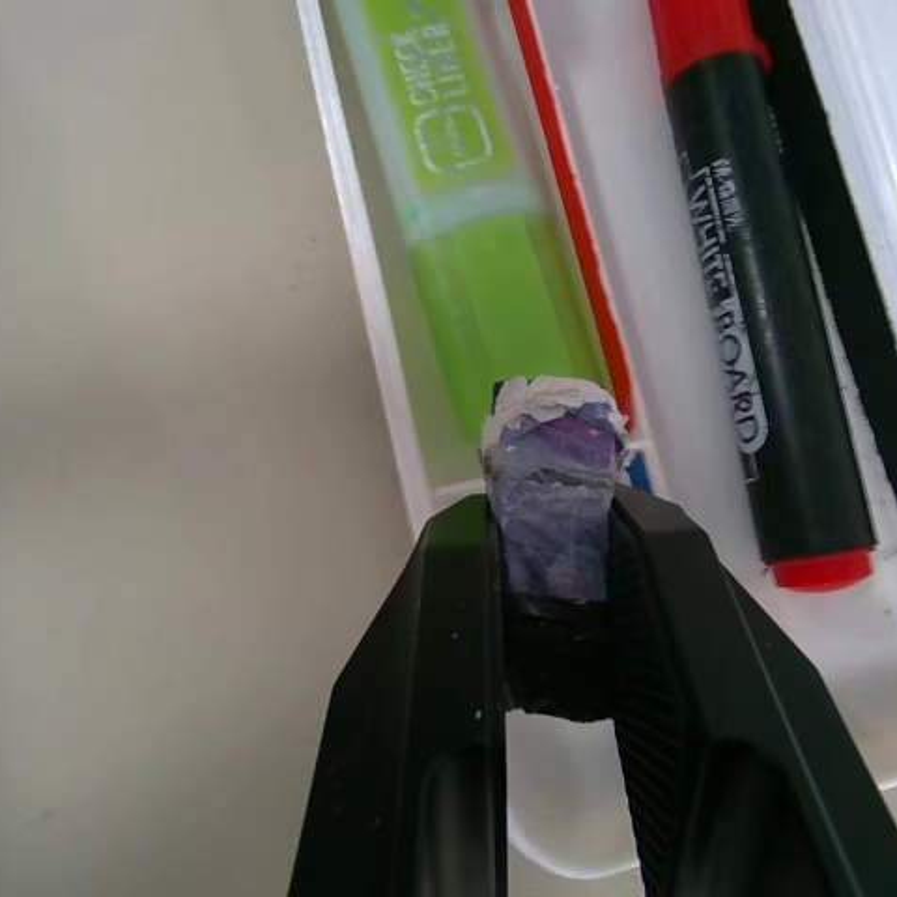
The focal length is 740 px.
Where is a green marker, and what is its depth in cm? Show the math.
Location: (498, 284)
Opposite edges: (400, 221), (532, 180)
Span in pixels = sqrt((532 - 400)^2 + (221 - 180)^2) = 138 px
Real span ≈ 2.7 cm
Distance from the camera = focal length * real span / span in pixels = 740 * 2.7 / 138 = 14.5 cm
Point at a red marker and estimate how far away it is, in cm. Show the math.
Location: (808, 503)
Opposite edges: (709, 302), (811, 279)
Span in pixels = sqrt((811 - 709)^2 + (302 - 279)^2) = 105 px
Real span ≈ 1.9 cm
Distance from the camera = focal length * real span / span in pixels = 740 * 1.9 / 105 = 13.4 cm
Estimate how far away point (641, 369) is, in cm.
15.0
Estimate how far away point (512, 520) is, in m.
0.084
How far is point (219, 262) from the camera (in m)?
0.149
